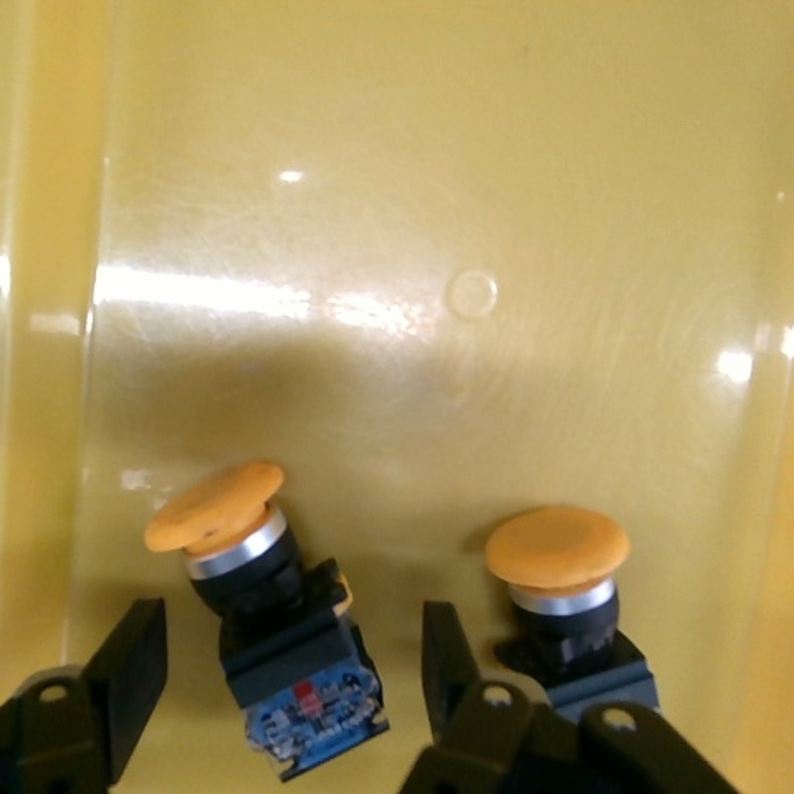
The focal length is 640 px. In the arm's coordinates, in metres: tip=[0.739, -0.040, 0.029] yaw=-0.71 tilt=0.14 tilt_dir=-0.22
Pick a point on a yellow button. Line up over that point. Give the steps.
Yellow button: pixel (262, 621)
Going straight down, the gripper lands at: (297, 628)
Error right in the picture ≈ -0.009 m
Error up in the picture ≈ 0.001 m
Picture right, in the arm's axes = (cos(yaw), sin(yaw)) = (cos(-0.71), sin(-0.71)) = (0.758, -0.652)
Picture up, in the arm's axes = (-sin(yaw), cos(yaw)) = (0.652, 0.758)
Move = error right × picture right + error up × picture up = -0.009 × (0.758, -0.652) + 0.001 × (0.652, 0.758) = (-0.006, 0.007) m
Target = tip + move = (0.739, -0.040) + (-0.006, 0.007) = (0.733, -0.033) m
Distance to move = √((-0.006)² + 0.007²) = 0.009 m
Already lined up (within 0.02 m)? 0.009 < 0.02, so yes
